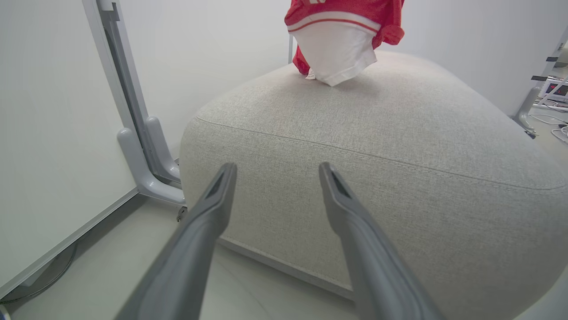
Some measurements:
[INFO] the red garment at (355, 11) depth estimate (m): 0.329
[INFO] line length the red garment at (355, 11) to the surface at (122, 103) (m): 0.526
[INFO] distance from camera to the seat at (377, 147) (m): 0.256
[INFO] the surface at (207, 86) depth estimate (m): 0.754
